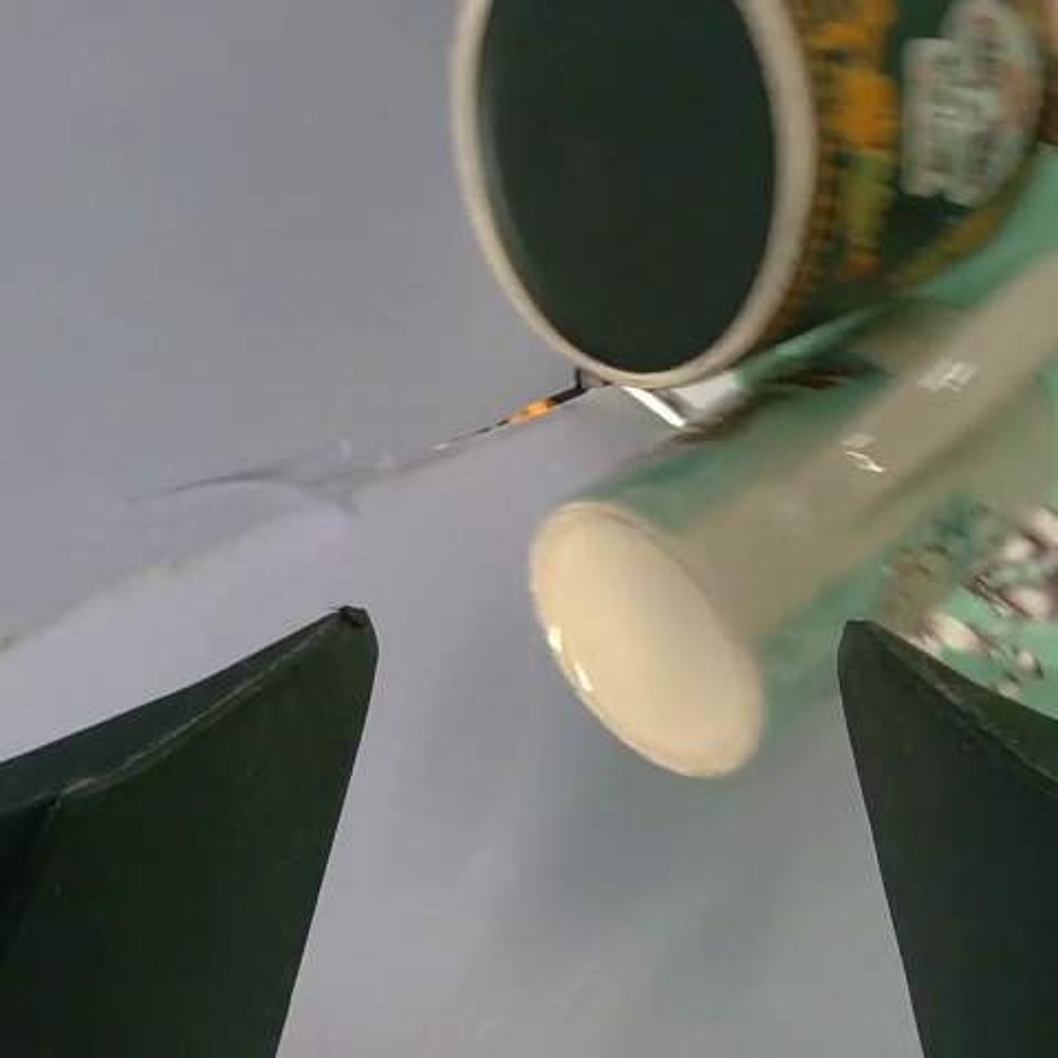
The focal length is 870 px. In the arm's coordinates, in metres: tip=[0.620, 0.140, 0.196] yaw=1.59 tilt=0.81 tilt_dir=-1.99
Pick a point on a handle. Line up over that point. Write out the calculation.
Handle: at (1048, 307)
Where the gripper would land: (822, 499)
Gap right in the picture ≈ 0.021 m
Gap up in the picture ≈ 0.037 m
Picture right, in the arm's axes = (cos(yaw), sin(yaw)) = (cos(1.59), sin(1.59)) = (-0.019, 1.000)
Picture up, in the arm's axes = (-sin(yaw), cos(yaw)) = (-1.000, -0.019)
Move = gap right * picture right + gap up * picture up = 0.021 * (-0.019, 1.000) + 0.037 * (-1.000, -0.019) = (-0.037, 0.020) m
Target = tip + move = (0.620, 0.140) + (-0.037, 0.020) = (0.583, 0.160) m
Length of the move = sqrt((-0.037)^2 + 0.020^2) = 0.042 m
Already lined up (within 0.02 m)? 0.042 >= 0.02, so no
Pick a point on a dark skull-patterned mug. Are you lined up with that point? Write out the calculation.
Dark skull-patterned mug: at (702, 177)
Where the gripper would land: (822, 499)
Gap right in the picture ≈ -0.031 m
Gap up in the picture ≈ 0.064 m
Picture right, in the arm's axes = (cos(yaw), sin(yaw)) = (cos(1.59), sin(1.59)) = (-0.019, 1.000)
Picture up, in the arm's axes = (-sin(yaw), cos(yaw)) = (-1.000, -0.019)
Move = gap right * picture right + gap up * picture up = -0.031 * (-0.019, 1.000) + 0.064 * (-1.000, -0.019) = (-0.063, -0.032) m
Target = tip + move = (0.620, 0.140) + (-0.063, -0.032) = (0.557, 0.108) m
Length of the move = sqrt((-0.063)^2 + (-0.032)^2) = 0.071 m
Lined up (within 0.02 m)? 0.071 >= 0.02, so no
